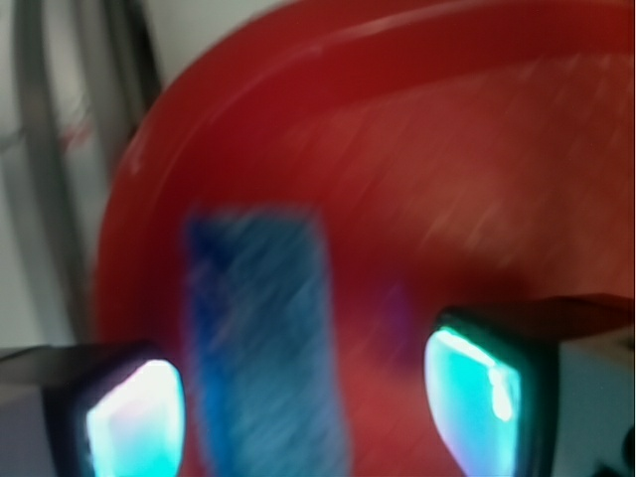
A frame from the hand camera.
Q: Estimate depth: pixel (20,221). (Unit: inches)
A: 3.3 in.
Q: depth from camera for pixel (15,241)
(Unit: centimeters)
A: 8.5 cm, roughly.
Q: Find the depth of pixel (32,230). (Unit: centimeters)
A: Pixel (32,230) sits about 8.5 cm away.
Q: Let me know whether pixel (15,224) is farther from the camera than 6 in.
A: no
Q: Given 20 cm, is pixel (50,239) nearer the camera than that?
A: yes
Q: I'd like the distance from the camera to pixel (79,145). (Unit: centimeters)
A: I'd say 8.2 cm.
